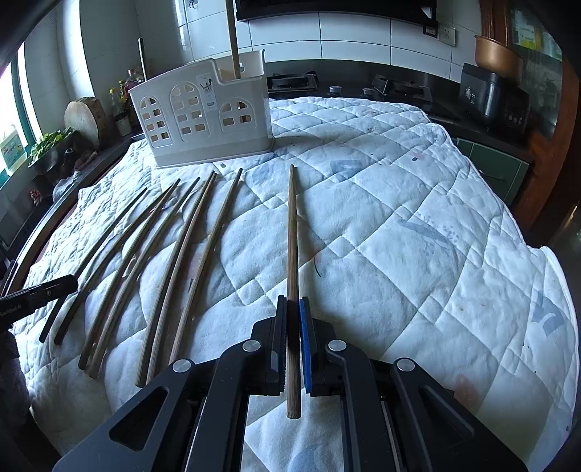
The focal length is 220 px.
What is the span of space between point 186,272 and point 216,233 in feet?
0.139

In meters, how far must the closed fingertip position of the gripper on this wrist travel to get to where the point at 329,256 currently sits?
0.051

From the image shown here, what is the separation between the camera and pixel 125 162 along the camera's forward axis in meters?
0.369

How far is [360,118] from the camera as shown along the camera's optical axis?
35.8 cm

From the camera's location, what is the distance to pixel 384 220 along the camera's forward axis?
0.180 m

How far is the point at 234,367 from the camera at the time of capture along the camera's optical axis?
62 mm

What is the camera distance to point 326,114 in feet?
1.245

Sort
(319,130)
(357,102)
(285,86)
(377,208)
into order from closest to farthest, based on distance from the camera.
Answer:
(377,208)
(319,130)
(357,102)
(285,86)

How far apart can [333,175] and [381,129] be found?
18.9 cm

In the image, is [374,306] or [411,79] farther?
[411,79]

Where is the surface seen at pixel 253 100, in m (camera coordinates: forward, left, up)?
(0.224, 0.043, 0.176)

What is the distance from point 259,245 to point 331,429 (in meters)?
0.137

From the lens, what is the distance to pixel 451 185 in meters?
0.209

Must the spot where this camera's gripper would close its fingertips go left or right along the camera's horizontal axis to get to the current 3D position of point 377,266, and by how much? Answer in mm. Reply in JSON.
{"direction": "right", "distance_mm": 61}

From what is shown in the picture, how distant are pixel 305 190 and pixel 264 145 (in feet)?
0.360

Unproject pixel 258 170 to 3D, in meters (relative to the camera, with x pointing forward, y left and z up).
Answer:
(0.248, 0.037, 0.089)

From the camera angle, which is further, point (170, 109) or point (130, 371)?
point (170, 109)

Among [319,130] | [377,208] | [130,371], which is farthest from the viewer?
[319,130]

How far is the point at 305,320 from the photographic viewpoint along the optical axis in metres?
0.094

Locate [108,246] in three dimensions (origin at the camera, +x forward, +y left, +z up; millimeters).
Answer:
(191, 204, 1)

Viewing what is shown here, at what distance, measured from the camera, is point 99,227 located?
21.9 centimetres

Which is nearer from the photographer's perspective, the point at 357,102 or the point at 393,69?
the point at 357,102

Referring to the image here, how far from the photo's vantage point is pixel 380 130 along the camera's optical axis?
31.3cm

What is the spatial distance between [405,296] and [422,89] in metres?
0.854

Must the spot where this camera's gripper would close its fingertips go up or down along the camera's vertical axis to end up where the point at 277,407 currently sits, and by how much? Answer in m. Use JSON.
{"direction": "down", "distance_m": 0.049}

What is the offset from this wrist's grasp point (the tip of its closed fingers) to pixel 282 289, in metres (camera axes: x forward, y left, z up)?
(0.017, 0.006, 0.009)
